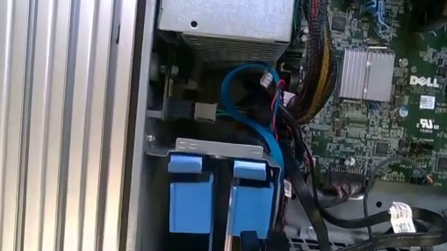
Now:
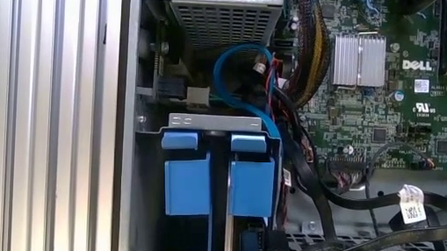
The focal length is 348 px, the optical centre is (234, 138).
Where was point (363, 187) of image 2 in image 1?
[361, 197]
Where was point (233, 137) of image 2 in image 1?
[235, 163]
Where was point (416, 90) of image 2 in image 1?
[421, 106]
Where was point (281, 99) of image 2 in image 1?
[285, 118]
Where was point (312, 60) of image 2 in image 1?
[318, 81]
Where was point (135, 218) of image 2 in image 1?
[141, 232]
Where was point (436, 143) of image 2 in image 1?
[436, 159]
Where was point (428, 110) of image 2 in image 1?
[431, 126]
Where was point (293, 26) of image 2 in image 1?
[303, 38]
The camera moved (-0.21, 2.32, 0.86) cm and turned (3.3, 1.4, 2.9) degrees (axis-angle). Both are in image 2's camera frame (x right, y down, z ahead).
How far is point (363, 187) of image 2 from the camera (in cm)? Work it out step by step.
In image 1: (361, 197)
Lens distortion: small
With the camera's turn undone = (361, 197) rotated by (-3.3, -1.4, -2.9) degrees = (356, 211)
Shift in y = 211 - 187 = 24 px
Pixels from centre = 211 - 138 = 73 px
Depth = (focal length × move down - pixels from centre × move ahead) / shift = (348 × 2.32 - 73 × 0.86) / 24 = (807.36 - 62.78) / 24 = 744.58 / 24 = 31.0 cm
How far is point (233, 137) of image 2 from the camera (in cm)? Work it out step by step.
In image 1: (235, 163)
Lens distortion: small
With the camera's turn undone = (235, 163) rotated by (-3.3, -1.4, -2.9) degrees = (228, 183)
Shift in y = 183 - 137 = 46 px
Pixels from centre = 183 - 138 = 45 px
Depth = (focal length × move down - pixels from centre × move ahead) / shift = (348 × 2.32 - 45 × 0.86) / 46 = (807.36 - 38.7) / 46 = 768.66 / 46 = 16.7 cm
